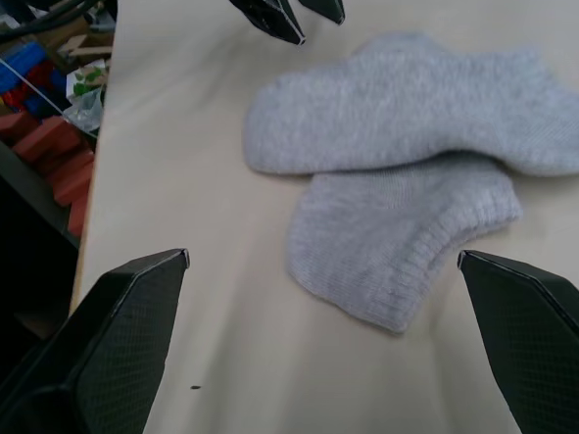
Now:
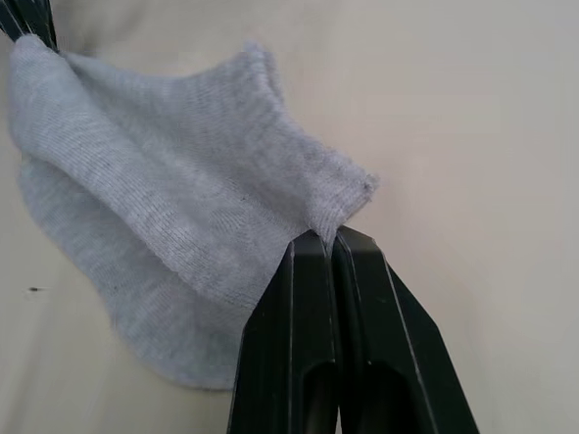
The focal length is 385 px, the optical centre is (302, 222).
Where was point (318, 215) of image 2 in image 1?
moved
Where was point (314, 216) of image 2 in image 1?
moved
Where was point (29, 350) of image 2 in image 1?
[193, 422]
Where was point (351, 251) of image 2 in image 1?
on the gripper
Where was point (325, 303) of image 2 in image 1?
on the gripper
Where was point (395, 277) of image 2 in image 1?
on the gripper
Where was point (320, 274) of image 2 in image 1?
on the gripper
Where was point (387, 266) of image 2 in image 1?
on the gripper
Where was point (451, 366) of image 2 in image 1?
on the gripper
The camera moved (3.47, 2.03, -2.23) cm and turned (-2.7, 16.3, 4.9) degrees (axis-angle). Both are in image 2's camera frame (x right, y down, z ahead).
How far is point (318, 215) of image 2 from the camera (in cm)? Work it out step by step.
In image 1: it moved, so can't triangulate
Estimated depth: about 8.8 cm
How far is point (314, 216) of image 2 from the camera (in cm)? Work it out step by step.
In image 1: it moved, so can't triangulate
Estimated depth: about 8.8 cm
